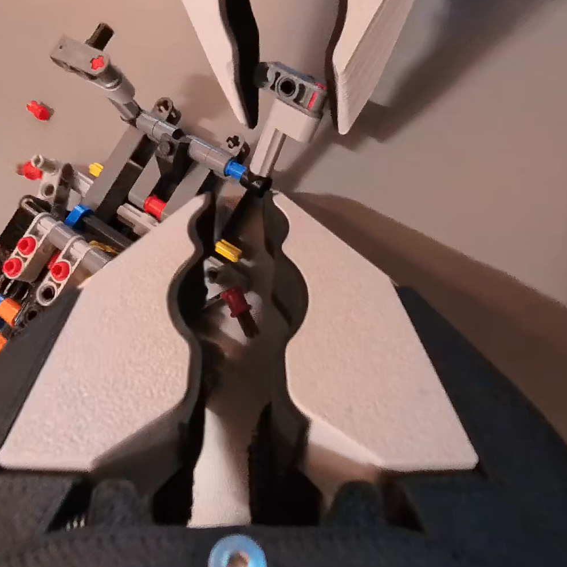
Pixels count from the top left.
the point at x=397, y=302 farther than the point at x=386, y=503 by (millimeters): 27
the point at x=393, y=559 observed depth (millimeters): 54
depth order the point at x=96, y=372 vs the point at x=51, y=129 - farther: point at x=51, y=129
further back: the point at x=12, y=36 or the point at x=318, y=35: point at x=12, y=36
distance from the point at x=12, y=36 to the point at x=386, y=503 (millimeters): 242
